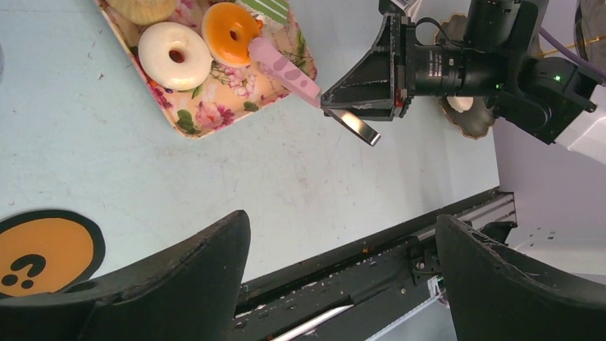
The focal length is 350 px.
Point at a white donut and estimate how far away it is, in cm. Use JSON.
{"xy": [170, 43], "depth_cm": 35.0}
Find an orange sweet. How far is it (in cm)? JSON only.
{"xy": [230, 26], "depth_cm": 38.9}
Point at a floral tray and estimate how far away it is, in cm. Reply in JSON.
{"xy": [201, 109], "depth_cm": 39.9}
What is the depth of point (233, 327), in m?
0.41
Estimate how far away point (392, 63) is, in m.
0.37
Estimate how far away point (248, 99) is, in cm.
43.6
